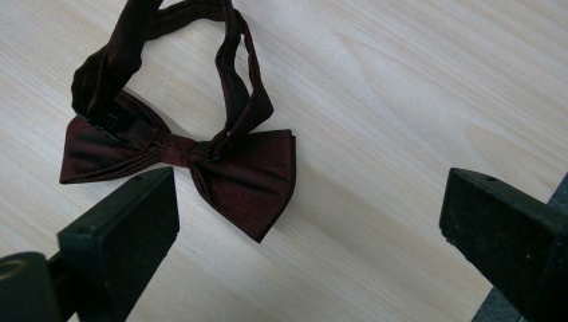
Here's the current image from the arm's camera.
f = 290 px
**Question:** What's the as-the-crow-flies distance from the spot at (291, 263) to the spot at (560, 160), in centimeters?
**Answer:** About 15.9 centimeters.

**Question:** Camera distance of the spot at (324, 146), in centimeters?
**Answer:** About 16.4 centimeters.

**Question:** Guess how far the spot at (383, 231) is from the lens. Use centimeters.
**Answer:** About 16.2 centimeters.

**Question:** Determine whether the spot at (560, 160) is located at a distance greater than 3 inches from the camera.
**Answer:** Yes.

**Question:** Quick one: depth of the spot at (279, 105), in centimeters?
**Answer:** About 16.6 centimeters.

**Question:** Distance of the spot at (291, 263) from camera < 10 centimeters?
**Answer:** No.

